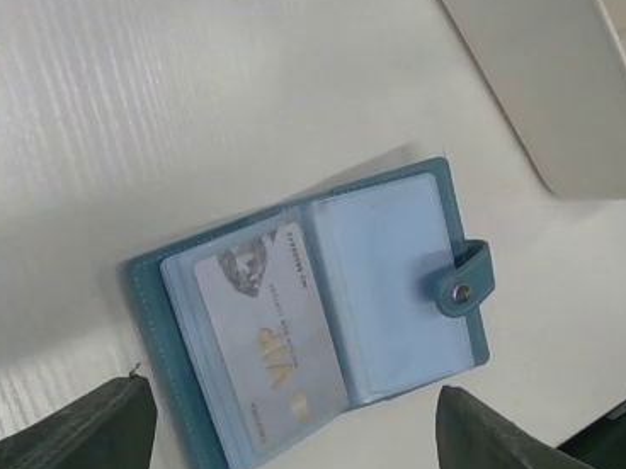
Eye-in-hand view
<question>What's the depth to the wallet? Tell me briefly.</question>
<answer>I'd say 29.9 cm.</answer>
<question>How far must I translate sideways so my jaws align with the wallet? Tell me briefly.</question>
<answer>About 0.9 cm right, I think.</answer>
